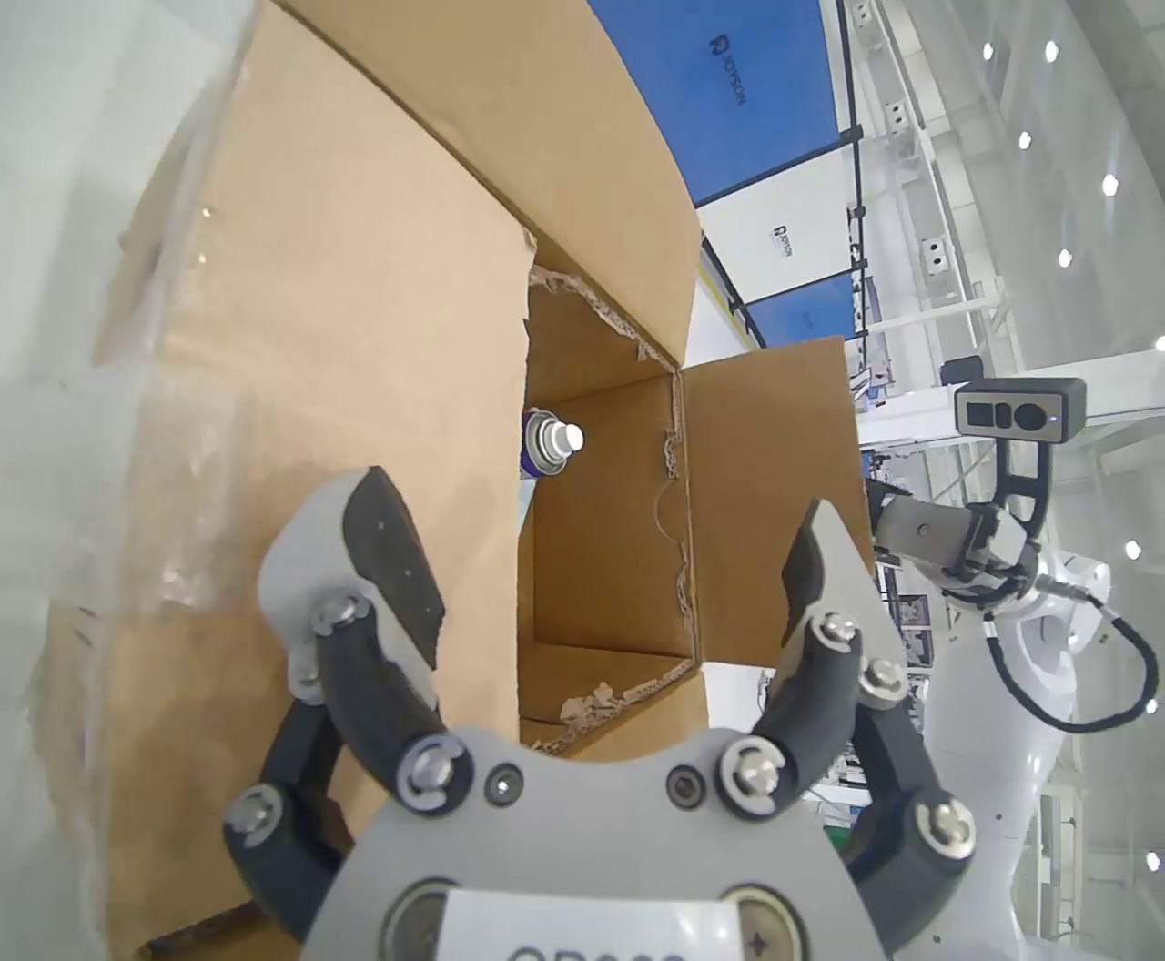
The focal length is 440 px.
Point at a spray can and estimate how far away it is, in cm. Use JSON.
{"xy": [551, 444], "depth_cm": 27.9}
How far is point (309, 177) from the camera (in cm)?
11.5
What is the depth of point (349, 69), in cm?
12.5
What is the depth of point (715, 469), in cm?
34.1
